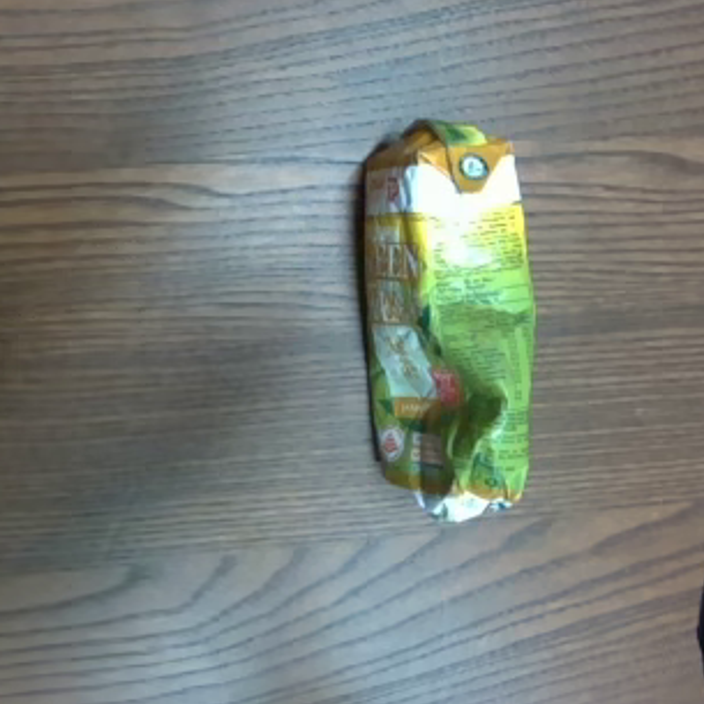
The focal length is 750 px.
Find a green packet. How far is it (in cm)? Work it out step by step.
Pixel: (448, 291)
Edges: (442, 122), (457, 519)
Size in pixels = sqrt((457 - 442)**2 + (519 - 122)**2) = 397 px
Physical size ~ 14.3 cm
Distance from the camera = focal length * physical size / size in pixels = 750 * 14.3 / 397 = 27.0 cm
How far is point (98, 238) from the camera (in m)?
0.290
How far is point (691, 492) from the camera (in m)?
0.338
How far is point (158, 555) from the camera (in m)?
0.309
